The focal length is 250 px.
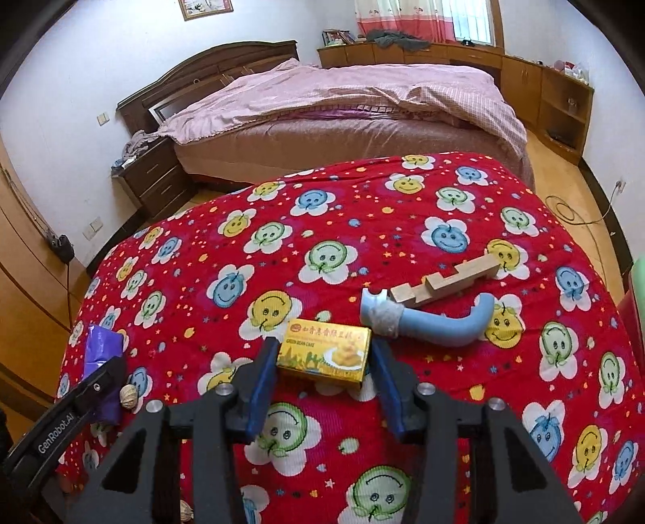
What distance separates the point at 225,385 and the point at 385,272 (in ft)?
0.368

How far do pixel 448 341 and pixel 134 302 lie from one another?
257 mm

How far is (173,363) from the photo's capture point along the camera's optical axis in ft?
0.459

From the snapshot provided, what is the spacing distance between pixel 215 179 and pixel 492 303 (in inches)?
61.46

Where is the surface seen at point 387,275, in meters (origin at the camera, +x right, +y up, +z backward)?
(0.040, 0.003, -0.149)

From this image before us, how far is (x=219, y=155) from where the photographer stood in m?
1.109

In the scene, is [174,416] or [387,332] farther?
[387,332]

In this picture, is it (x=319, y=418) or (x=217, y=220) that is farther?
(x=217, y=220)

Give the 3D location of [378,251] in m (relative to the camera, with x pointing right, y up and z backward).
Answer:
(0.037, 0.019, -0.163)

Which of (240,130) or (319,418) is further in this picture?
(240,130)

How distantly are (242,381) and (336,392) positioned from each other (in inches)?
1.96

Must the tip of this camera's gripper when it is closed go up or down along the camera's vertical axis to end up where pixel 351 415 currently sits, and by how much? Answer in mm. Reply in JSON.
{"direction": "down", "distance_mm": 27}

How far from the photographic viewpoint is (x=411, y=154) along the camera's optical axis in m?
0.629

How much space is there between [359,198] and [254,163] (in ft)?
3.284

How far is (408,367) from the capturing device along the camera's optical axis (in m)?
0.091

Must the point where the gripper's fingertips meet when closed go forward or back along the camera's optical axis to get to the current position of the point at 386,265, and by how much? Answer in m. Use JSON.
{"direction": "forward", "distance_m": 0.025}

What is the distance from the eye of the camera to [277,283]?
0.536ft

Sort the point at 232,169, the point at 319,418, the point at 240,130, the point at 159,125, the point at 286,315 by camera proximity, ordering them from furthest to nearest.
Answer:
the point at 159,125
the point at 232,169
the point at 240,130
the point at 286,315
the point at 319,418

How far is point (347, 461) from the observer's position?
0.296 feet

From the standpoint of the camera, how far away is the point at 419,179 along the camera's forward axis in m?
0.208

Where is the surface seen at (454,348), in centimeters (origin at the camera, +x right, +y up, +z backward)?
(6.8, -3.5, -11.3)

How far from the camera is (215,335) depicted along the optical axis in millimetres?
148

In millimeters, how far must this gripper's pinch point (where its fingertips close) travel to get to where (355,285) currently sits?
44

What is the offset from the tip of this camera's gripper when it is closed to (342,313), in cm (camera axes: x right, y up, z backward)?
(1.0, 1.7, -1.1)

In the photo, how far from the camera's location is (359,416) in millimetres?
103

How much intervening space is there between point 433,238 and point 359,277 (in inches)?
2.46

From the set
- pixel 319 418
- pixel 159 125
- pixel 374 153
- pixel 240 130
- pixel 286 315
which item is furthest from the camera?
pixel 159 125
